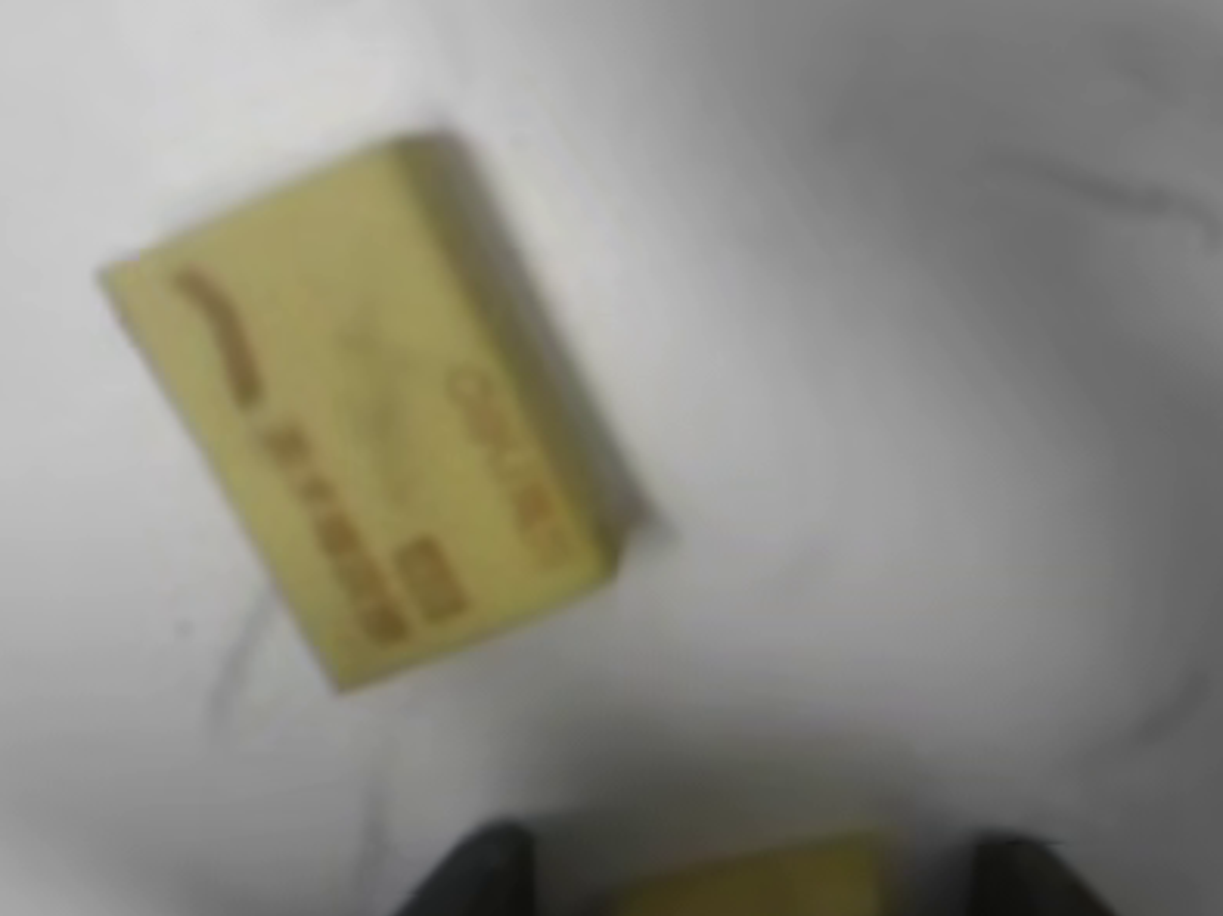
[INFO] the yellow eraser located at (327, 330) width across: 2.1 centimeters
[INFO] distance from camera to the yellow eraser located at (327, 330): 9.5 centimeters
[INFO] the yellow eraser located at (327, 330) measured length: 3.1 centimeters
